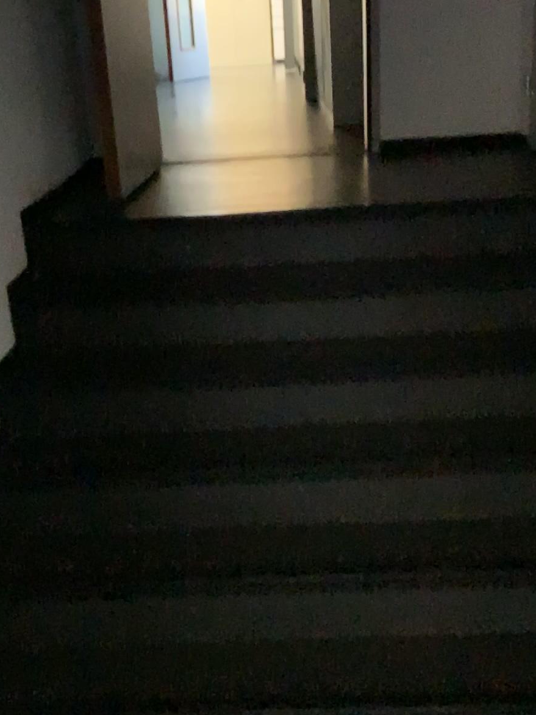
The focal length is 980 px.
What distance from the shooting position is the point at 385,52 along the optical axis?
414 centimetres

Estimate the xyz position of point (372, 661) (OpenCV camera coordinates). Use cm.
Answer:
(24, 69, 221)

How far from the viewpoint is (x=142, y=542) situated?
2.46 m

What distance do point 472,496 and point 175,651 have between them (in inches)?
33.8

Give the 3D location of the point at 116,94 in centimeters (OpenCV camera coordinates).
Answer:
(-58, -100, 379)

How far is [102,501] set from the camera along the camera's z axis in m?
2.56

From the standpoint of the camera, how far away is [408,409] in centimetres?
269

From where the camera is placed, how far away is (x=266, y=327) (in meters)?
2.90

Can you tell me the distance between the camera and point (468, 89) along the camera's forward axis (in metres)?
4.18

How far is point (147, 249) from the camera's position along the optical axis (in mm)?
3149

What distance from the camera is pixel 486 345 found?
2816 mm

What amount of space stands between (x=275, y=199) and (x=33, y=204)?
2.71 feet

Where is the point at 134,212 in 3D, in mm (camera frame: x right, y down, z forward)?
(-475, -511, 3499)

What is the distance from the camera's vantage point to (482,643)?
225cm

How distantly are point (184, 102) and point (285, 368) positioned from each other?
1.96m

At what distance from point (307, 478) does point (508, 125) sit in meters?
2.28
